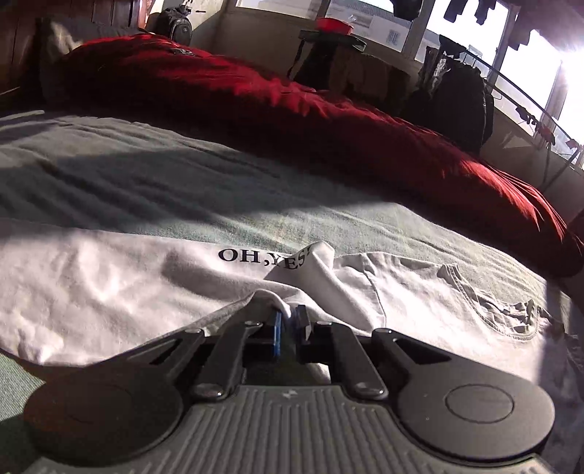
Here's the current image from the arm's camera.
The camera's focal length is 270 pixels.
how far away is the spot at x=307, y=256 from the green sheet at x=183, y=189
165 millimeters
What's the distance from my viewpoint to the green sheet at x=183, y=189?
288 millimeters
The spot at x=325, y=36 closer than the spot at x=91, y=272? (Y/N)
N
